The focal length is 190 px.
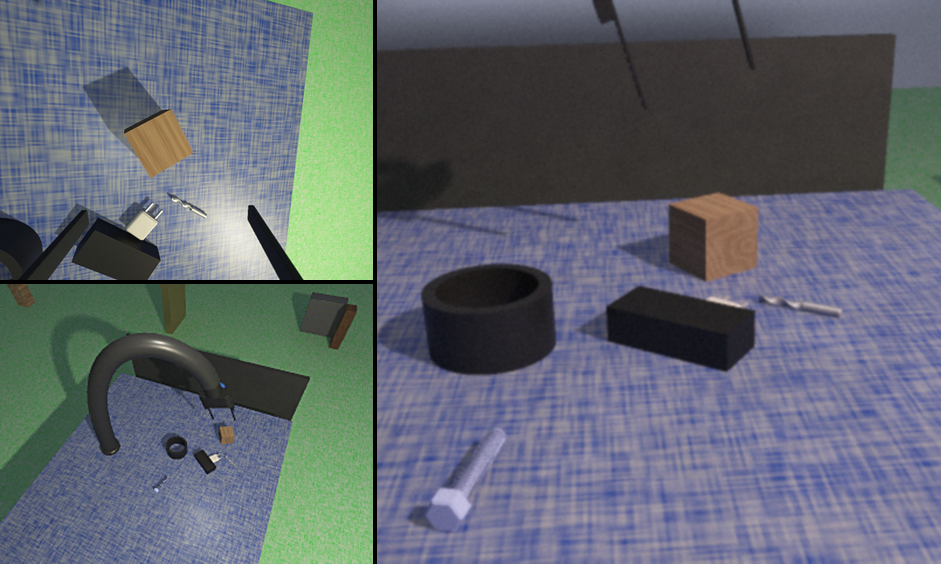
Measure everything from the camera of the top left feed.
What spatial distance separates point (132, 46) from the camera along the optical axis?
245mm

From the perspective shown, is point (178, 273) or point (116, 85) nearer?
point (116, 85)

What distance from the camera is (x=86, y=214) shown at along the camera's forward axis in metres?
0.11

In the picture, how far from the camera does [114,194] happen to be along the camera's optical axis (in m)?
0.26

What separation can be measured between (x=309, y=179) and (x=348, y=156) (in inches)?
14.24

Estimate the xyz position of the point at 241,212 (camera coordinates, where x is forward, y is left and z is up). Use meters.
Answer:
(0.334, -0.096, -0.128)

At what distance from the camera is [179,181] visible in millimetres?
290

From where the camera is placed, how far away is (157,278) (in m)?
0.30

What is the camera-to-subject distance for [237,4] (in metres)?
0.28

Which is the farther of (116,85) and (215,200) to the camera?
(215,200)

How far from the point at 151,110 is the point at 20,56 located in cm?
15.6

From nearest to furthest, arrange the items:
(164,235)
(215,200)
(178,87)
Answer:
(178,87)
(164,235)
(215,200)

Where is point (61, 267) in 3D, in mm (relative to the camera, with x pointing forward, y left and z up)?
(254, 168, -171)

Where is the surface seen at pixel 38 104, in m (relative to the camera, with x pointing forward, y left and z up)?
(0.222, 0.174, 0.041)

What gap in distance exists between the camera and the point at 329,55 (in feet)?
3.77

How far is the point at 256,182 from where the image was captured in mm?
336

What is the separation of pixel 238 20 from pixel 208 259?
38.9 centimetres

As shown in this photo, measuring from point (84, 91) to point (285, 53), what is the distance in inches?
12.46

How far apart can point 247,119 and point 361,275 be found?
2158 mm

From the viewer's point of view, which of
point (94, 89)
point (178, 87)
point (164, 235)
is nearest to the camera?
point (94, 89)

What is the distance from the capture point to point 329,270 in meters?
1.42

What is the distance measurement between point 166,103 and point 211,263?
11.09 inches
